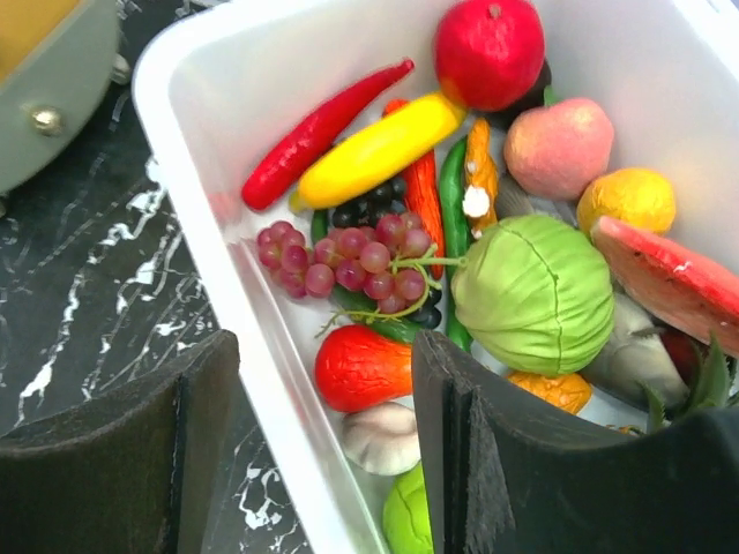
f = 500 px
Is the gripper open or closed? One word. Open
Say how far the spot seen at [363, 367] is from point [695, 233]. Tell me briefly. About 23.1 centimetres, straight-line.
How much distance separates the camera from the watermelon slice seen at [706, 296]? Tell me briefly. Somewhere near 27.6 centimetres.
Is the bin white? Yes, it's white.
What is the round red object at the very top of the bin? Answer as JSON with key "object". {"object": "pomegranate"}
